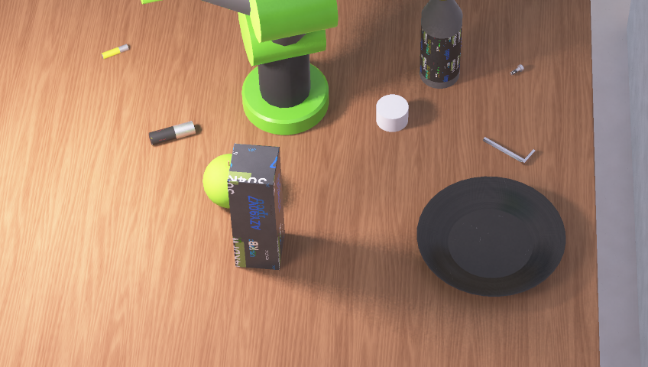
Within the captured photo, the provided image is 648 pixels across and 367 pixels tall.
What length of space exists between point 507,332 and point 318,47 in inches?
20.03

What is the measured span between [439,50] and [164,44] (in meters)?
0.46

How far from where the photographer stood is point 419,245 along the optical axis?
2.78 m

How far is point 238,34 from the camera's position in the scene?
307.6 centimetres

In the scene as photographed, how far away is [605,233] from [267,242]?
48.48 inches

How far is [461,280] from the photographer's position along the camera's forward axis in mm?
2752

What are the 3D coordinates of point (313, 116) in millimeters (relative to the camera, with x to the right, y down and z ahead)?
(-16, -103, 2931)

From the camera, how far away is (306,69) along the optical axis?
113.95 inches

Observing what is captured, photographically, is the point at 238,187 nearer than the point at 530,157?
Yes

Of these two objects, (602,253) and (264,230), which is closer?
(264,230)

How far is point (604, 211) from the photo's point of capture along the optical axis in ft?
12.53

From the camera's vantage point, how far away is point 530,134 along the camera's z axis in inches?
115.54

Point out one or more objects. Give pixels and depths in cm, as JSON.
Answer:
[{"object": "battery", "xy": [115, 51], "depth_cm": 304.6}, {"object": "plate", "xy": [490, 236], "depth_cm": 281.3}]

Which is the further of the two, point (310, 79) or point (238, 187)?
point (310, 79)

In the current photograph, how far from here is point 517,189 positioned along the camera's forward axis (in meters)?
2.85

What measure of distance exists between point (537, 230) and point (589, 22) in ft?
1.43

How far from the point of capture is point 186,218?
285.0cm

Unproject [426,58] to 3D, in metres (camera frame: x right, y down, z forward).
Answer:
(0.159, -0.194, 2.954)
